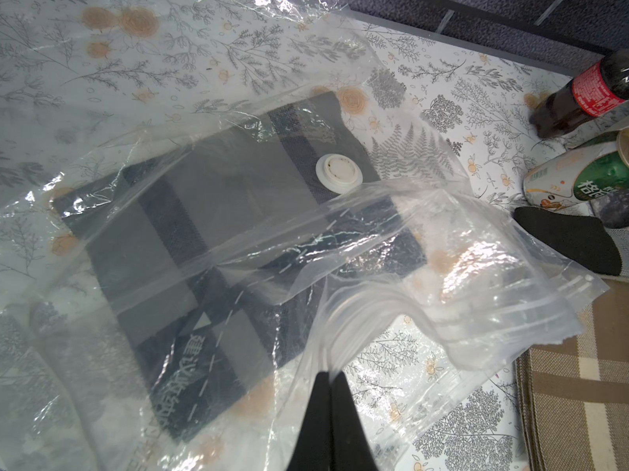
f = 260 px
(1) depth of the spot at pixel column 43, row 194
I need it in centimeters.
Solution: Approximately 26.3 cm.
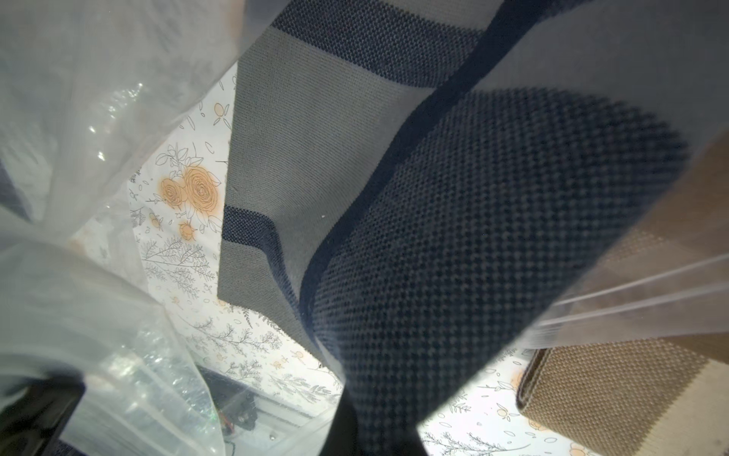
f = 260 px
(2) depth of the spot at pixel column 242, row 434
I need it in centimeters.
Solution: Approximately 39.1 cm.
